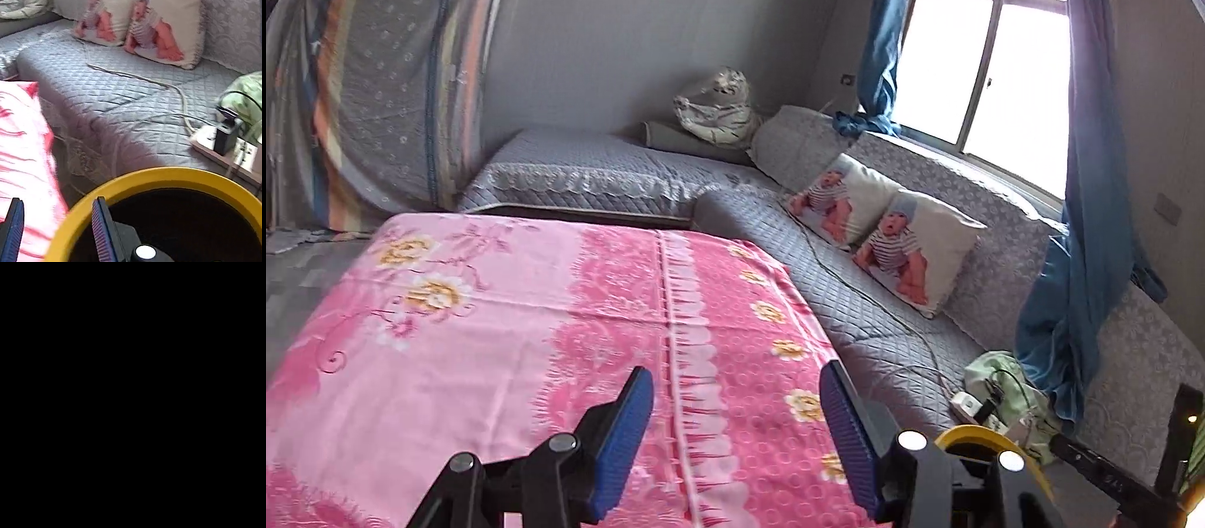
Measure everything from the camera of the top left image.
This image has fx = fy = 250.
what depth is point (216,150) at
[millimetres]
From the viewpoint of this photo, point (216,150) is 470 mm away.

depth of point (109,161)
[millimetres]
From the viewpoint of this photo, point (109,161) is 629 mm away.

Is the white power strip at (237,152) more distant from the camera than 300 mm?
yes

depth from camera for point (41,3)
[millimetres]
Looking through the camera, point (41,3) is about 1940 mm away.

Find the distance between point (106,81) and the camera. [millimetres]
The camera depth at point (106,81) is 828 mm.

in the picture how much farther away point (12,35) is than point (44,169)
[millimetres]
Along the optical axis, point (12,35) lies beyond point (44,169) by 1380 mm.

